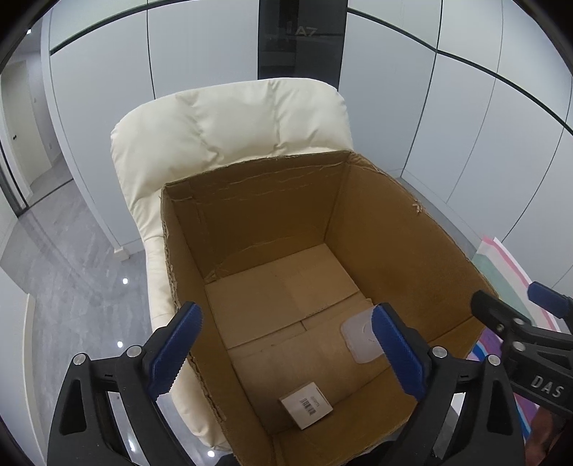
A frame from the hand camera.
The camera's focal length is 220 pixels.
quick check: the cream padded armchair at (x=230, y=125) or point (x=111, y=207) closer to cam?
the cream padded armchair at (x=230, y=125)
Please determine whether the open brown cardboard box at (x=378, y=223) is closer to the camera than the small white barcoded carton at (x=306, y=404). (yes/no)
no
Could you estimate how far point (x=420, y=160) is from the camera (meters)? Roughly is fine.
1.31 m
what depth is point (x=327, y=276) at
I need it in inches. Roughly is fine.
16 in
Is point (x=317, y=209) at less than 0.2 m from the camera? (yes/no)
no
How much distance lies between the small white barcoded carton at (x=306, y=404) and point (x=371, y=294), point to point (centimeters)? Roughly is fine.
23 cm
